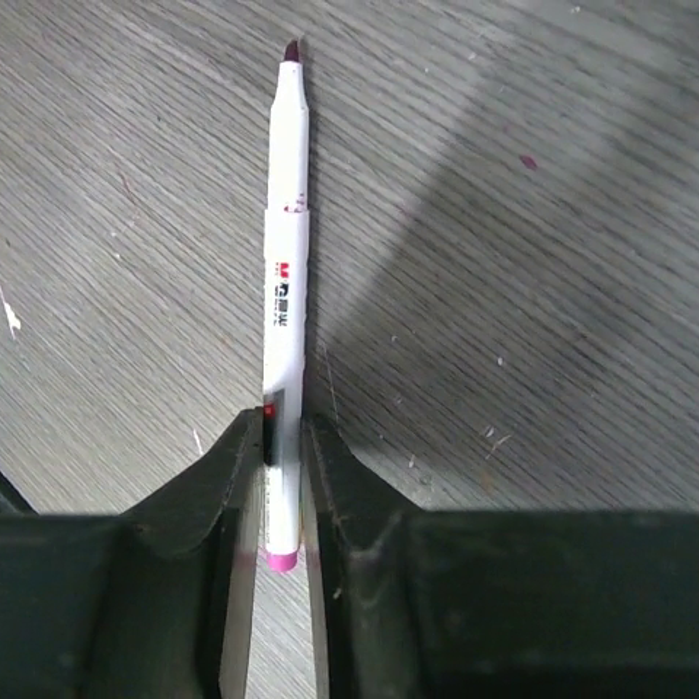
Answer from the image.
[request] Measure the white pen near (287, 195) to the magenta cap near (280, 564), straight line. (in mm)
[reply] Measured point to point, the white pen near (287, 195) and the magenta cap near (280, 564) are 97 mm apart.
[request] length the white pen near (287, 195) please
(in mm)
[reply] Lengthwise, the white pen near (287, 195) comes in at around 128 mm.
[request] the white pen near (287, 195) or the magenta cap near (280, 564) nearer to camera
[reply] Of the white pen near (287, 195) and the magenta cap near (280, 564), the shallower in depth is the white pen.
